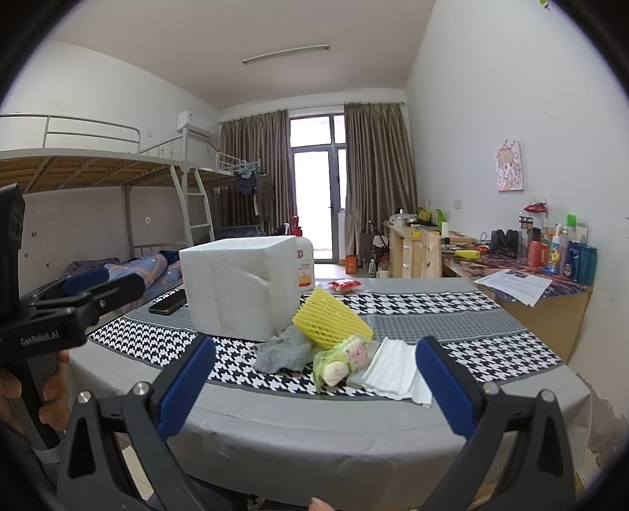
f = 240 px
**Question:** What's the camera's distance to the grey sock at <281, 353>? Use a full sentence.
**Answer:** Along the camera's viewing axis, the grey sock at <281, 353> is 12.7 inches out.

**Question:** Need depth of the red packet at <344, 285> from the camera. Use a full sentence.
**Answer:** As far as I can tell, the red packet at <344, 285> is 23.9 inches from the camera.

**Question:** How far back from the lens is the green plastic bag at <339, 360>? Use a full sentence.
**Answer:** The green plastic bag at <339, 360> has a depth from the camera of 11.2 inches.

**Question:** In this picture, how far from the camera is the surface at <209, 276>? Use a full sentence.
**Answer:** Measured from the camera, the surface at <209, 276> is 14.9 inches away.

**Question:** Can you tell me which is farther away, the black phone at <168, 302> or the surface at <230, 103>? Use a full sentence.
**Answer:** Comparing the surface at <230, 103> and the black phone at <168, 302>, the more distant object is the surface at <230, 103>.

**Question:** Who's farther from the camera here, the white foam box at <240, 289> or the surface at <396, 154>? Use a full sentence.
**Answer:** Given the white foam box at <240, 289> and the surface at <396, 154>, the farther one from the lens is the surface at <396, 154>.

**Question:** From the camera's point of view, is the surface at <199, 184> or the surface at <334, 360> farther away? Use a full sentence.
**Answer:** Between the surface at <334, 360> and the surface at <199, 184>, the one lying at greater depth is the surface at <199, 184>.

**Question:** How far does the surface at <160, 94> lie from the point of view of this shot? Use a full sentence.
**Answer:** The depth of the surface at <160, 94> is 86.4 inches.

